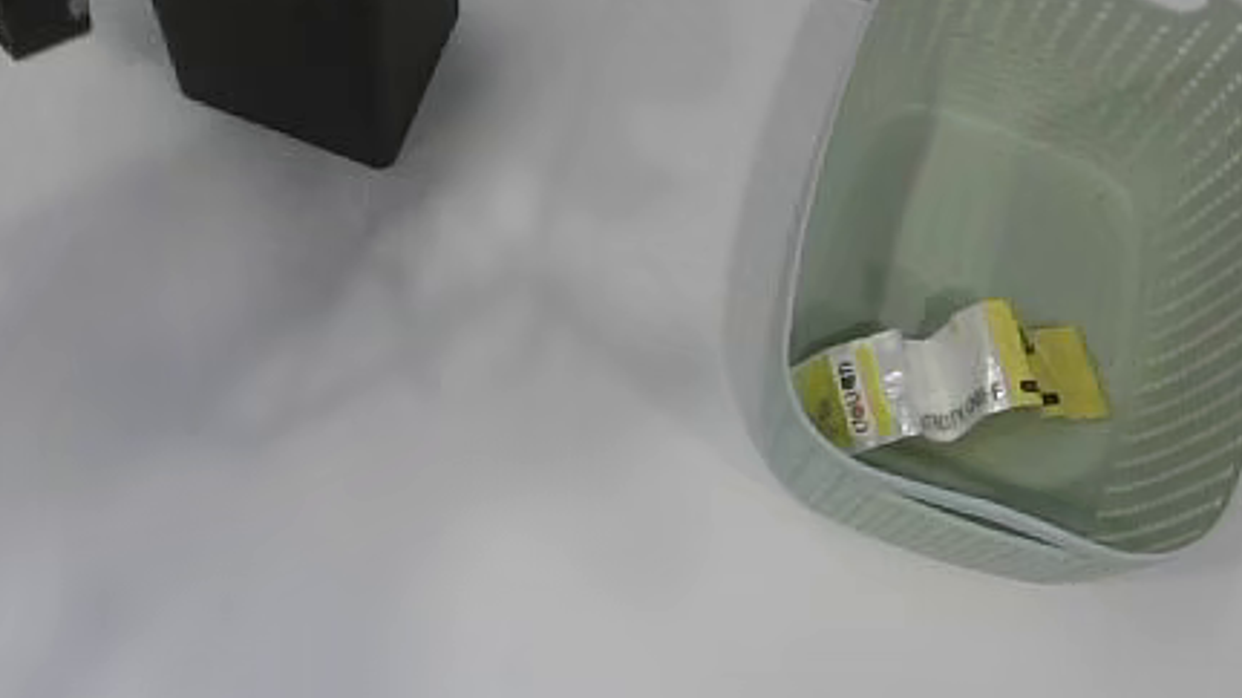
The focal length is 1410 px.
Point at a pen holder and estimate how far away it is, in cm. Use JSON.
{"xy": [312, 53], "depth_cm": 43.4}
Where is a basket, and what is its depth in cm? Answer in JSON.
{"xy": [1076, 148], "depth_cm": 55.0}
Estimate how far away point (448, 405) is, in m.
0.48
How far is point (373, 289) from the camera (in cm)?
48.2
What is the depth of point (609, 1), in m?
0.53
